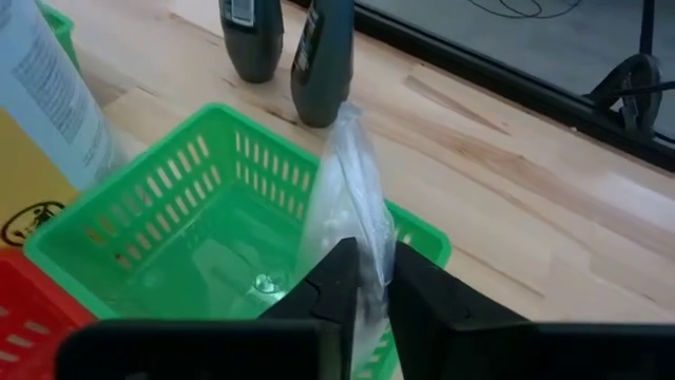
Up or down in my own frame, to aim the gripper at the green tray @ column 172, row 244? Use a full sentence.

To aim directly at the green tray @ column 172, row 244, the end effector must shift, in its own frame, down.

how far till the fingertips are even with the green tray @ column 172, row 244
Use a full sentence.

For the fingertips to be even with the green tray @ column 172, row 244, the arm must advance 0.082 m.

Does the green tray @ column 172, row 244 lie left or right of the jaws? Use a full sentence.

Aligning the TCP with the green tray @ column 172, row 244 requires a shift to the left.

